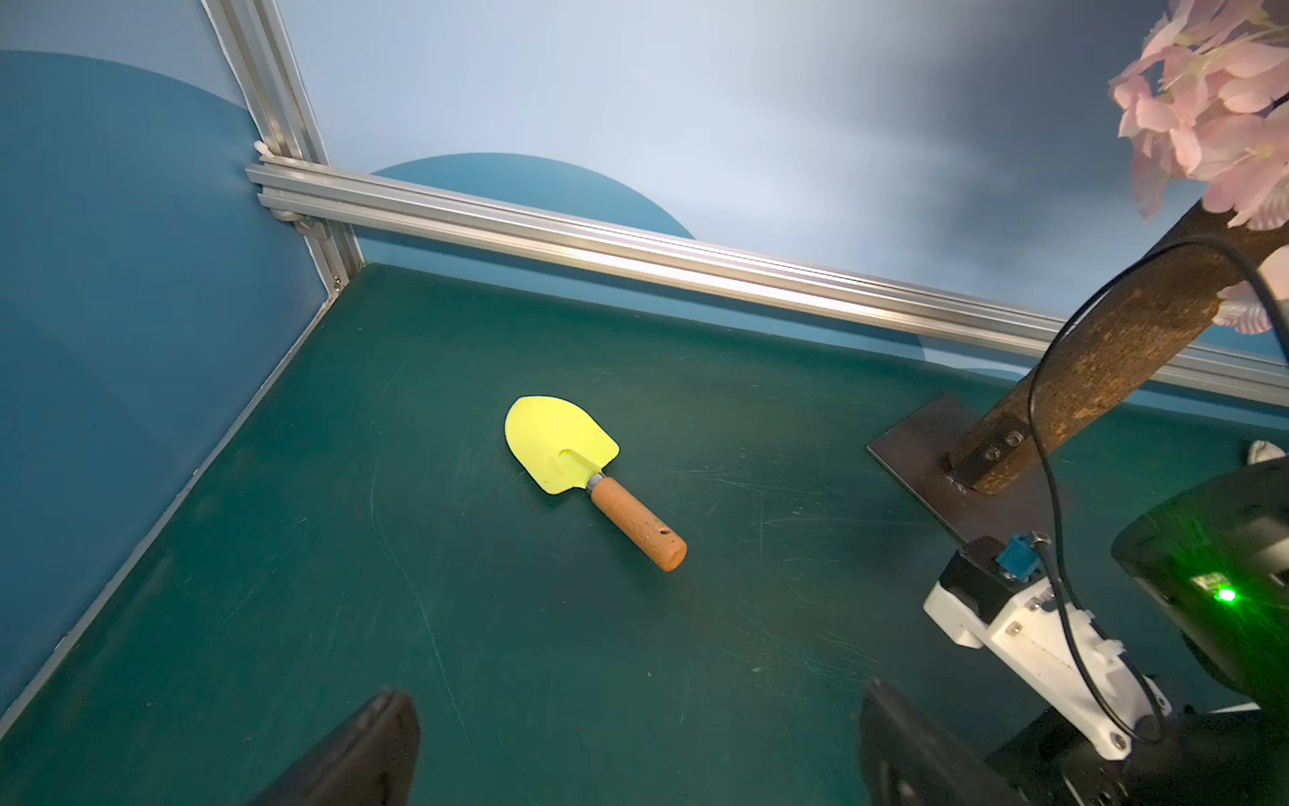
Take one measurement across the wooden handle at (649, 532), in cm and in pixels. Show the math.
Actual size ≈ 8.0 cm
Edges: (597, 482), (680, 562)
Apparent size = √((680 - 597)² + (562 - 482)²) = 115 px
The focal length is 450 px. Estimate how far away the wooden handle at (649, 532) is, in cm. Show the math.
Distance from the camera = focal length · actual size / apparent size = 450 · 8.0 / 115 = 31.3 cm
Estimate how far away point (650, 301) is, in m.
0.474
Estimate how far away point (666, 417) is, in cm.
39.7
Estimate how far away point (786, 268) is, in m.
0.411
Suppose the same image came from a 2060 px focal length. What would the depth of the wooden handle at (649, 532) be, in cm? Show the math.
Distance from the camera = focal length · actual size / apparent size = 2060 · 8.0 / 115 = 143.3 cm
